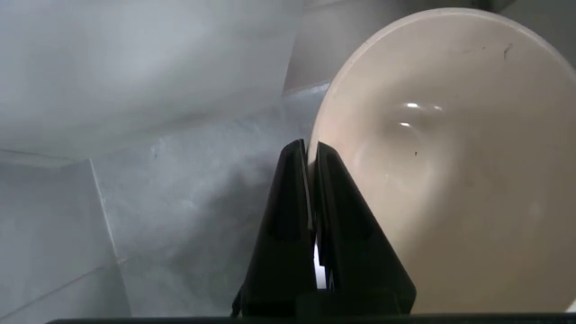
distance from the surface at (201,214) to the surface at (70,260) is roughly 23 centimetres
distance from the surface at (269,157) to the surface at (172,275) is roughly 32 centimetres
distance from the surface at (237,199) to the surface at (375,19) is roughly 44 centimetres
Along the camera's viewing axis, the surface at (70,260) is 48 centimetres out.
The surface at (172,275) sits 62 centimetres from the camera.
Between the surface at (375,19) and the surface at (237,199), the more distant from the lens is the surface at (237,199).
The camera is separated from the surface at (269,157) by 62 centimetres.
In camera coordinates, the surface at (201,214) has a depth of 61 centimetres.
